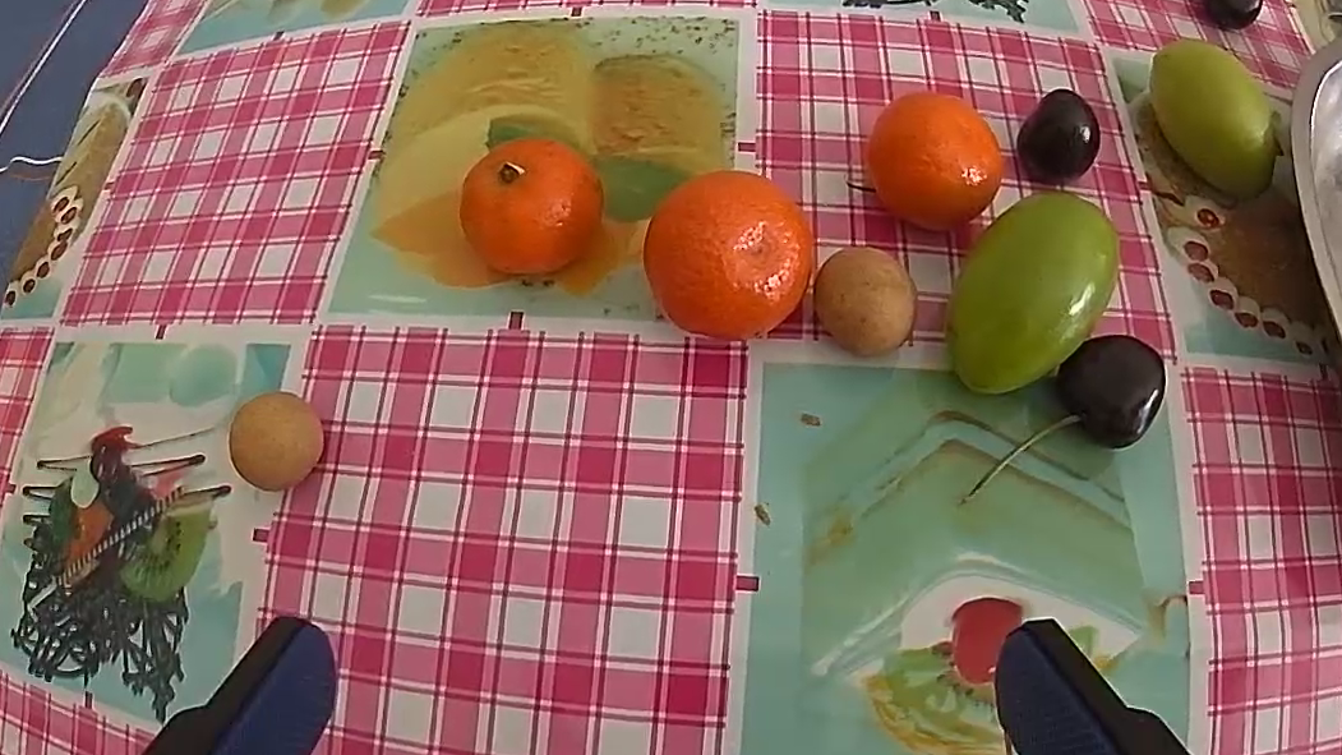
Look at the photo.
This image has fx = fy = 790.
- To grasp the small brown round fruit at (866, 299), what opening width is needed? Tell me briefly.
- 2.4 cm or so.
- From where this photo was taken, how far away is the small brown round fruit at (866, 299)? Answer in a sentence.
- I'd say 17.5 cm.
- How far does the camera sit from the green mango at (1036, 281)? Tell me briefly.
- Depth: 16.5 cm.
